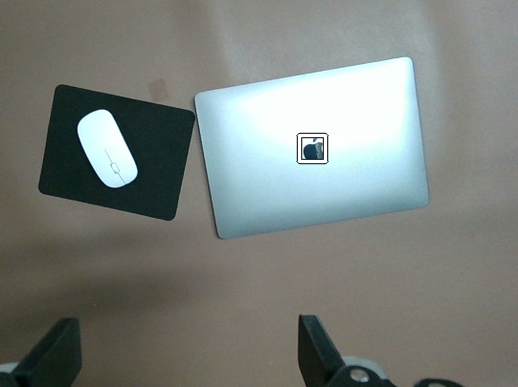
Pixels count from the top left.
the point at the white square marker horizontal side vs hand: right
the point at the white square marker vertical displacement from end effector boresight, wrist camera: 8.1 centimeters up
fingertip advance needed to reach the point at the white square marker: 36.5 centimeters
